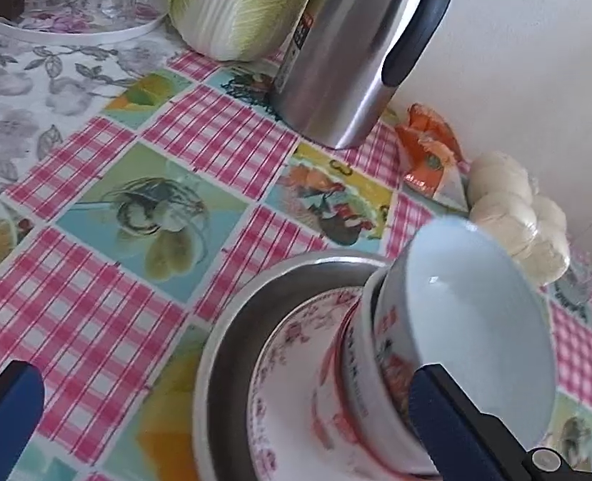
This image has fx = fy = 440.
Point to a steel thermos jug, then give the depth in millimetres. (356, 18), 375 mm
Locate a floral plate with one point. (287, 454)
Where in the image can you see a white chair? I can't tell, because I don't see any white chair.
